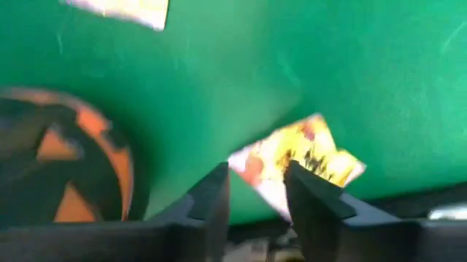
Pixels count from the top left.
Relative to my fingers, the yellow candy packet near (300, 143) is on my right.
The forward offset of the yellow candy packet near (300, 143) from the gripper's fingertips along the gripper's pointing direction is 2in.
